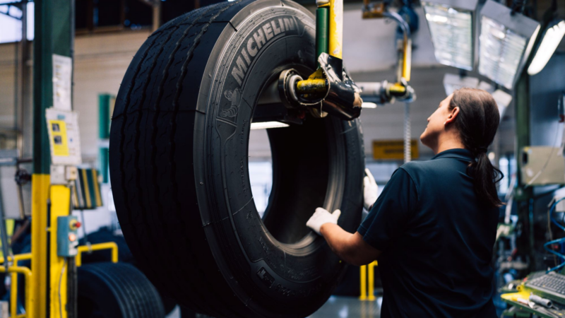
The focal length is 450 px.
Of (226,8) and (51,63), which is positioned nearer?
(226,8)

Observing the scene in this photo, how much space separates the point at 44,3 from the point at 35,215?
168 cm

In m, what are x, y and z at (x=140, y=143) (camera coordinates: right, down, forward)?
(-0.42, -0.05, 1.35)

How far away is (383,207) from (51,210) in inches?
122

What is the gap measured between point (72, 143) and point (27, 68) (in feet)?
33.1

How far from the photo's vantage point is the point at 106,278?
13.0 feet

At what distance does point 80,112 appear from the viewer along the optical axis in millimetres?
12000

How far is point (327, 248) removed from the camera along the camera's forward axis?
6.15 feet

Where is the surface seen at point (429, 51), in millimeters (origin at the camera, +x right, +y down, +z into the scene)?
(2486, -1827, 7684)

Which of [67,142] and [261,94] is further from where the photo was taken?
[67,142]

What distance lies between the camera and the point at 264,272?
1.45m

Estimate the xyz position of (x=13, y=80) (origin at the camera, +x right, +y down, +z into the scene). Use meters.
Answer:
(-7.41, -2.15, 12.48)

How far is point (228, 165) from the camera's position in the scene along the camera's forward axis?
52.1 inches

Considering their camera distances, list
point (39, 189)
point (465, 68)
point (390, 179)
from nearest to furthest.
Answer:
point (390, 179), point (39, 189), point (465, 68)

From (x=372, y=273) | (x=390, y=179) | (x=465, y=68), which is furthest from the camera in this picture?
(x=372, y=273)

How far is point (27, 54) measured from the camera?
1205 centimetres

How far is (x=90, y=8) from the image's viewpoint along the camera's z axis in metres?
11.8

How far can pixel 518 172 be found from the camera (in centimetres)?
519

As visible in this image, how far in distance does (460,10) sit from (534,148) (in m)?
2.05

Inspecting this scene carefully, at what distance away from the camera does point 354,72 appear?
9.27 m

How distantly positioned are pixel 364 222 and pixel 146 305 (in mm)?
3169

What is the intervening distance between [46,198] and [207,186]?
9.52 ft
